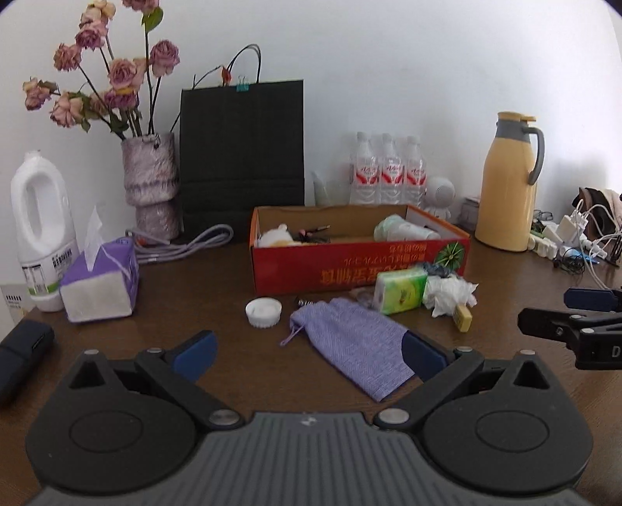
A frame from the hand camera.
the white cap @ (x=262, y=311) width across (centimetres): 3.9
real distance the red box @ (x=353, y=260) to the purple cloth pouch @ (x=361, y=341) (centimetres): 12.5
